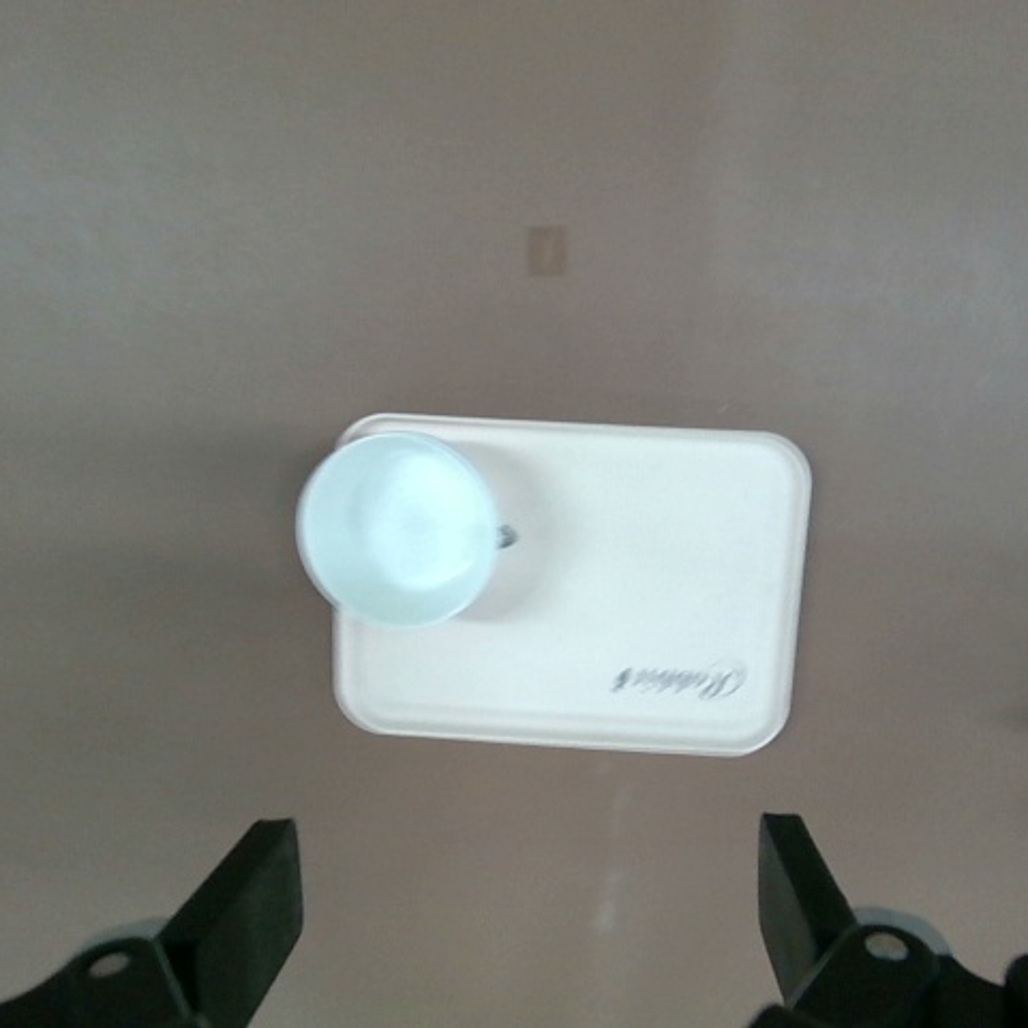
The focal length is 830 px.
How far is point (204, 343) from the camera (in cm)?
53.3
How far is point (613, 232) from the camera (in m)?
0.512
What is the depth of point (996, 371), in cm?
52.2
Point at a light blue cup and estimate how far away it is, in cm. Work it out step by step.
Location: (399, 536)
Opposite edges: (326, 459), (470, 603)
Size in the image = √((470 - 326)² + (603 - 459)²) = 204 px
True size ≈ 12.3 cm
Depth = focal length · true size / size in the image = 830 · 12.3 / 204 = 50.0 cm
